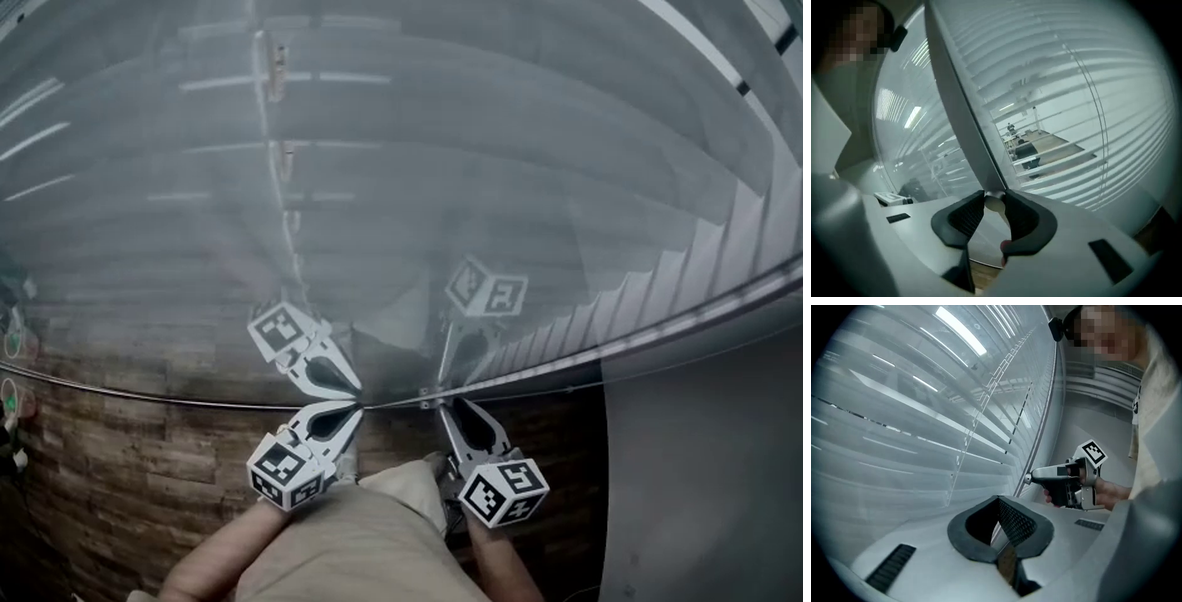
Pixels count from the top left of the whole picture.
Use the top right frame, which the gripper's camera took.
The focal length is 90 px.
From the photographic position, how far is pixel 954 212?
0.182 feet

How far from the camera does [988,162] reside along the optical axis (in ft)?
0.343

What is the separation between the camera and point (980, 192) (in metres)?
0.095

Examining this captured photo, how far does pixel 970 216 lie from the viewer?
70 millimetres

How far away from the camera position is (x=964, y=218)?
6.4 cm

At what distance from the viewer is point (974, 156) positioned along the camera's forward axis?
0.304ft

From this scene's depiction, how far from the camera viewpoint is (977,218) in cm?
8.1

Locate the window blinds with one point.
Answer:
[1073, 105]

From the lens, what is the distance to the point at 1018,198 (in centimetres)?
7.4
